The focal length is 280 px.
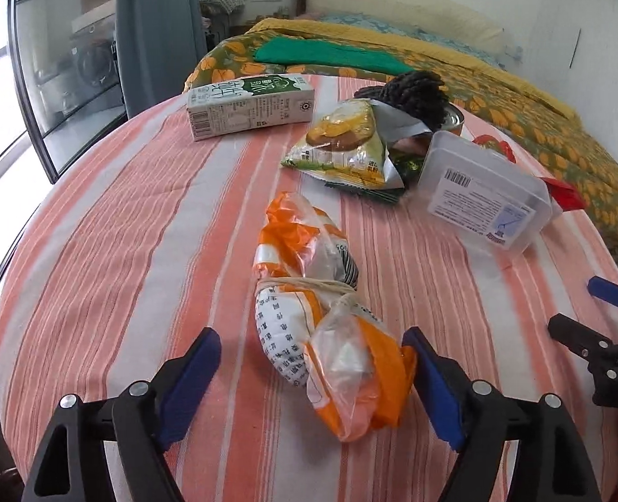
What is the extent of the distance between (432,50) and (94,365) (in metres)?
1.379

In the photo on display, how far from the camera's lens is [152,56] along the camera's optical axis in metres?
1.077

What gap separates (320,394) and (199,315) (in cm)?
7.6

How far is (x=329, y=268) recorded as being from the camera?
10.9 cm

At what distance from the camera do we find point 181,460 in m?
0.079

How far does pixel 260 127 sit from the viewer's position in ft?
0.837

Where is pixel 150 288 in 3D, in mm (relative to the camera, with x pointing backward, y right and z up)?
(-131, -86, -20)

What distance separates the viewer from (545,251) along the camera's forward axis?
17.8cm

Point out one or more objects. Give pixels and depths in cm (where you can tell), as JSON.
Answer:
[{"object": "striped tablecloth", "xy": [133, 232], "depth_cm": 15.6}, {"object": "green-yellow snack packet", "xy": [344, 146], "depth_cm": 17.1}, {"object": "clear plastic box", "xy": [488, 196]}, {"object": "milk carton", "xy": [250, 106], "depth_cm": 22.3}, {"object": "orange-and-white bag", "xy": [317, 322], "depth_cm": 9.0}]

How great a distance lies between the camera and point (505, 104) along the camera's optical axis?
0.522 m

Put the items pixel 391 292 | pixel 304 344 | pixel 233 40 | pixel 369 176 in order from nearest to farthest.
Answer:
pixel 304 344, pixel 391 292, pixel 369 176, pixel 233 40

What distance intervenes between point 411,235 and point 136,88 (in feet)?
5.694

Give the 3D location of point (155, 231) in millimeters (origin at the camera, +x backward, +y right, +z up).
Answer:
(-157, -99, 13)

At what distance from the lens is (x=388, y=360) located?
8.1 cm

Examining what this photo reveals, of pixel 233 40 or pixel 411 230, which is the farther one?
pixel 233 40

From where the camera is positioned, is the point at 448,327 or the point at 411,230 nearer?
the point at 448,327

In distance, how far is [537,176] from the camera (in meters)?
0.278
